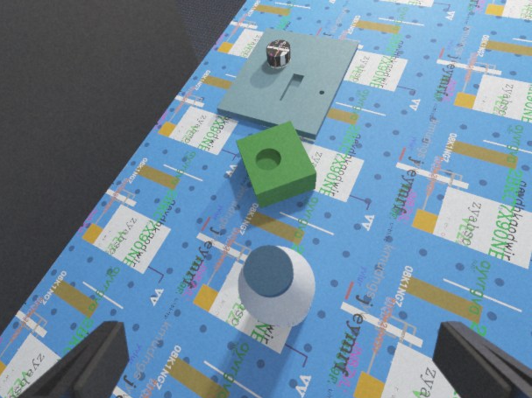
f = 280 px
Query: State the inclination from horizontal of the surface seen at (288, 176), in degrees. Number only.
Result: 0
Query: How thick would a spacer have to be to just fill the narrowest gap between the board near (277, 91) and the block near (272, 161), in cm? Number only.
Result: 1.0
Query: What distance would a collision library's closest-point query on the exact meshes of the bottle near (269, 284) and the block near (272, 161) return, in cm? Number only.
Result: 9.3
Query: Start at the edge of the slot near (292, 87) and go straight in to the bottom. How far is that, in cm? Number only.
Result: 0.8
